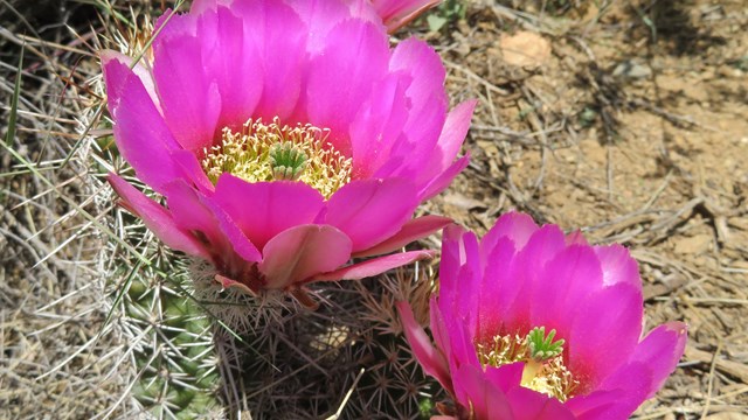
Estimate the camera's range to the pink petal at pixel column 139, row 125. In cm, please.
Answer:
Roughly 24.1 cm
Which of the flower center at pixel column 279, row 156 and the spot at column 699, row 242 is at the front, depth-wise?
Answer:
The flower center at pixel column 279, row 156
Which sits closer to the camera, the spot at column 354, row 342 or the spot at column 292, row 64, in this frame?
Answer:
The spot at column 292, row 64
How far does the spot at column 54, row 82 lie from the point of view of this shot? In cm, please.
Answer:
Roughly 39.2 cm
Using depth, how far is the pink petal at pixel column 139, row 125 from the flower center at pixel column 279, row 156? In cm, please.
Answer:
Roughly 3.8 cm
